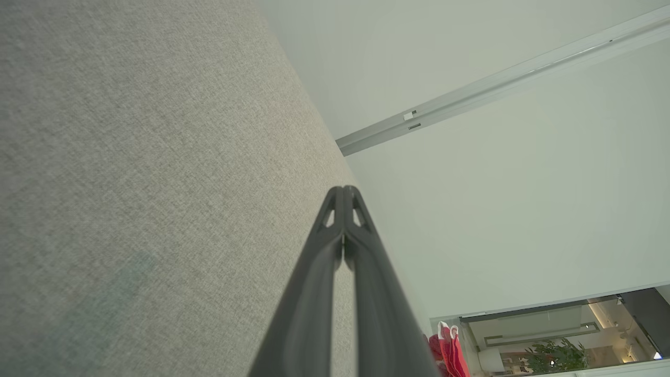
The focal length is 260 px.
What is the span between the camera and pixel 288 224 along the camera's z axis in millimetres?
232

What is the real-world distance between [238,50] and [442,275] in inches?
42.47

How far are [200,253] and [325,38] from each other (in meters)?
0.59

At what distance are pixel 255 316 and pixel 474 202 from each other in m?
0.81

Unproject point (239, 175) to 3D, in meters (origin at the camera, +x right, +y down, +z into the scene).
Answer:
(-0.074, -0.005, 0.198)

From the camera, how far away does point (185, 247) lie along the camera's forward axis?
146mm

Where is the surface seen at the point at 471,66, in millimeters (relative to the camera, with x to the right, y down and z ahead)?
(317, -270, 589)

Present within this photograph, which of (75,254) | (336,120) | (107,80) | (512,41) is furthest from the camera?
(336,120)

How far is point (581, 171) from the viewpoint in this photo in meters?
0.70

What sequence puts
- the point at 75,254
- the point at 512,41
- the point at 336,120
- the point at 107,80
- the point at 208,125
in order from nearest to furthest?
the point at 75,254, the point at 107,80, the point at 208,125, the point at 512,41, the point at 336,120

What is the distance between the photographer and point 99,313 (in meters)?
0.11

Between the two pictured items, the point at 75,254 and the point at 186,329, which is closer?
the point at 75,254

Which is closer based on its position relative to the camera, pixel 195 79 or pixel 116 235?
pixel 116 235

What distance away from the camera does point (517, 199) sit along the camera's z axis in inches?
30.80

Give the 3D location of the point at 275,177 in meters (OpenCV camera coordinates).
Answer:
(-0.056, -0.004, 0.236)

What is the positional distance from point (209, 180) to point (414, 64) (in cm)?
57.9

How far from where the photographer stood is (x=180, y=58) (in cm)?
18.0

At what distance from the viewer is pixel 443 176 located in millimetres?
780

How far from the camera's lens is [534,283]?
972 mm

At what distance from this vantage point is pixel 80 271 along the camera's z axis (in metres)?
0.10

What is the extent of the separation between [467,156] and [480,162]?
4.4 centimetres

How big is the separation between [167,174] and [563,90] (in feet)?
2.68

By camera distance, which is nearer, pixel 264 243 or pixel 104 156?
pixel 104 156
